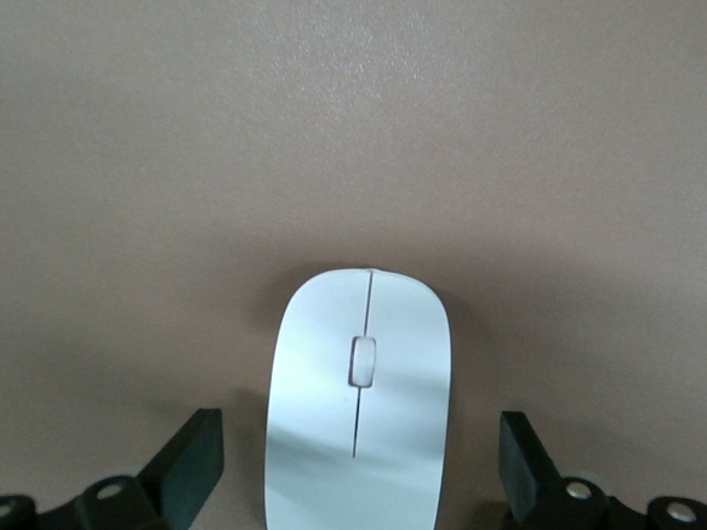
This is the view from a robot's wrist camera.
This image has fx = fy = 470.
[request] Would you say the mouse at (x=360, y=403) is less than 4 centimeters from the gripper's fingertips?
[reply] Yes.
